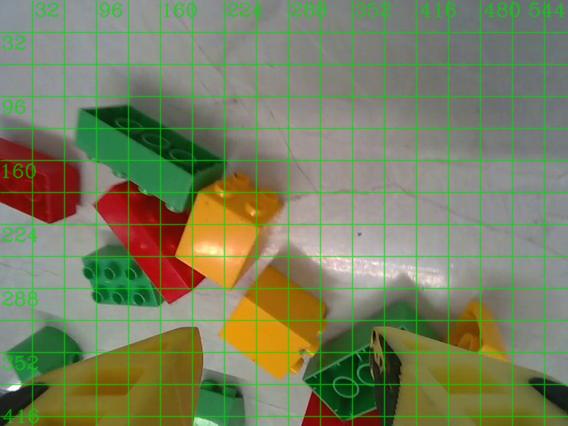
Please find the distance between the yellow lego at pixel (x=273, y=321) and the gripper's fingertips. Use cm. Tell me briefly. Close to 7.0 cm.
